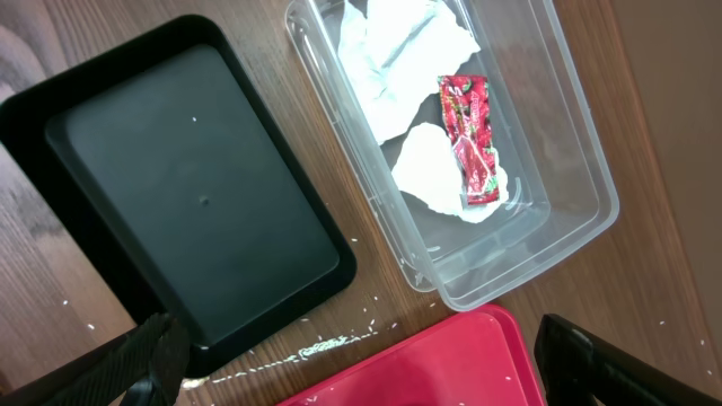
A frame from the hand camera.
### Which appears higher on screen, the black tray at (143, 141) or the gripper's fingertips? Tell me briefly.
In the shot, the black tray at (143, 141) appears higher than the gripper's fingertips.

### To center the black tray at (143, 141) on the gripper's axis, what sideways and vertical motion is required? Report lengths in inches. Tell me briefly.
Move 7.8 inches left and 0.9 inches down.

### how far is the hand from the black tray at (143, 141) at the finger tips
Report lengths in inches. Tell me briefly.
The gap is 12.5 inches.

